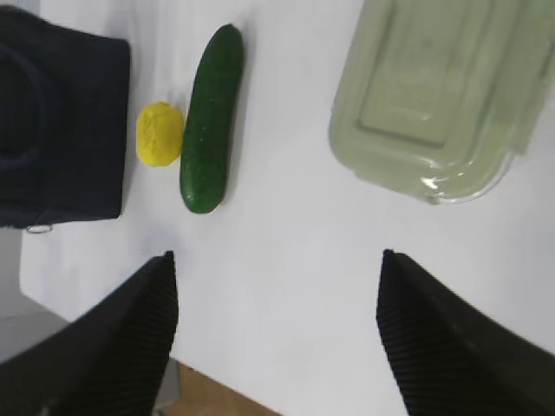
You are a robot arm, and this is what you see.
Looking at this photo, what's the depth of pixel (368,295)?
roughly 29.7 cm
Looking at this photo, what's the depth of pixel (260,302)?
roughly 37.0 cm
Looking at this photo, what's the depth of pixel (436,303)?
roughly 8.9 cm
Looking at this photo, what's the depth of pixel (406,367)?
roughly 10.0 cm
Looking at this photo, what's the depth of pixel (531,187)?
roughly 23.2 cm
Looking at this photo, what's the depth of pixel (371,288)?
roughly 29.6 cm
